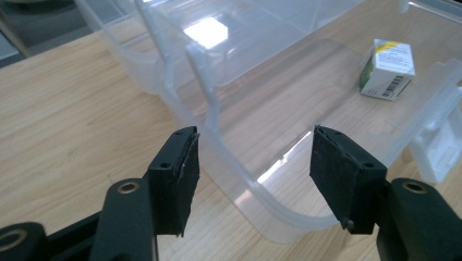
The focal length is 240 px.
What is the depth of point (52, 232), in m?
0.221
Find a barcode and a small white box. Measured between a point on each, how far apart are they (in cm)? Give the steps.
Barcode: at (398, 78), depth ≈ 28.5 cm
Small white box: at (387, 67), depth ≈ 28.2 cm
Gap across the image ≈ 1.9 cm
Depth gap = 28.5 − 28.2 = 0.3 cm
Distance = √(gap across the image² + depth gap²) = √(1.9² + 0.3²) = 1.9 cm
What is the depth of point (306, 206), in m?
0.238
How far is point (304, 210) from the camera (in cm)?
23.5
